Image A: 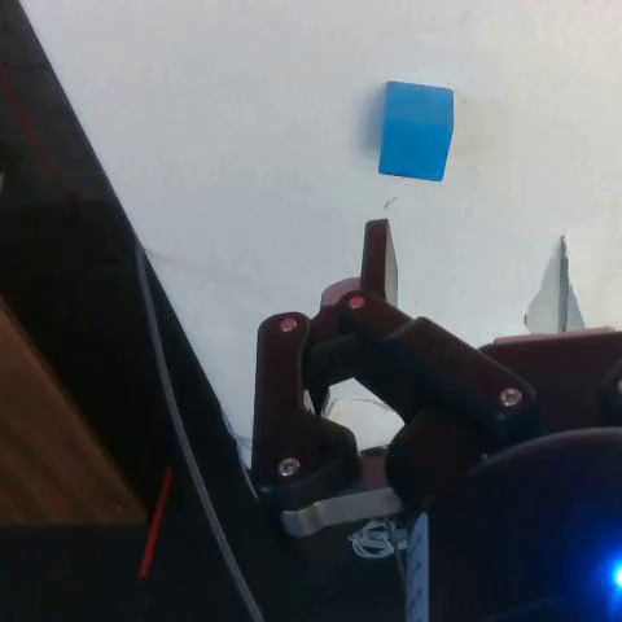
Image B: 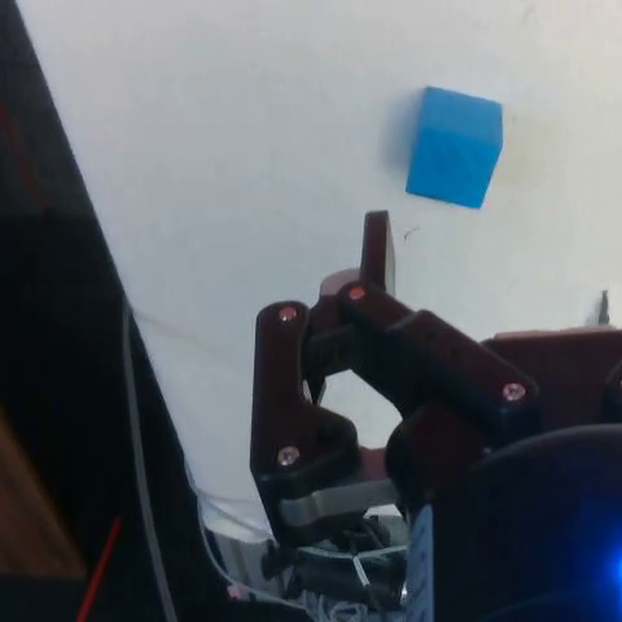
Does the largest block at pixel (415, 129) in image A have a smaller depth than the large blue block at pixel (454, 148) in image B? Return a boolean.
false
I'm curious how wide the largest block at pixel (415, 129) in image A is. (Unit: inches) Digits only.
2.0
